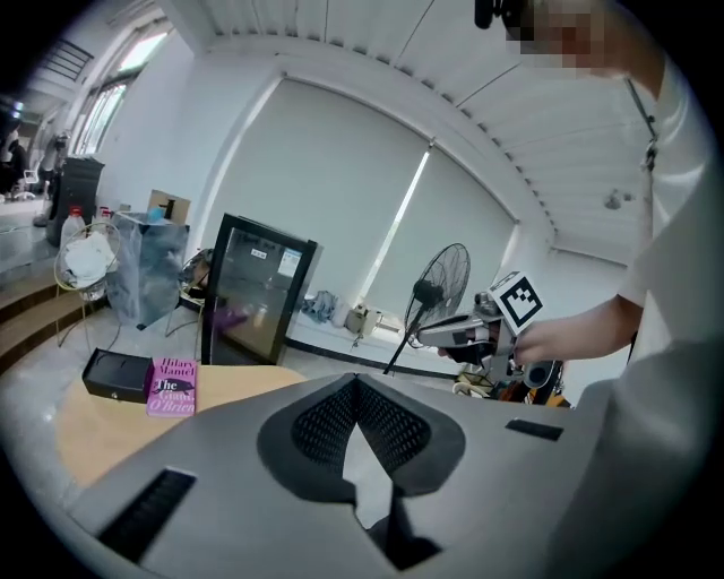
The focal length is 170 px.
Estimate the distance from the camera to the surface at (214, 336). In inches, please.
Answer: 25.7 inches
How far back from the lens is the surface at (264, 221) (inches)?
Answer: 54.7 inches
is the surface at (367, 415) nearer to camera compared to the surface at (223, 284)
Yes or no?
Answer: yes
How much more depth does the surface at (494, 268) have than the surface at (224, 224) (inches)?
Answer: 61.8 inches
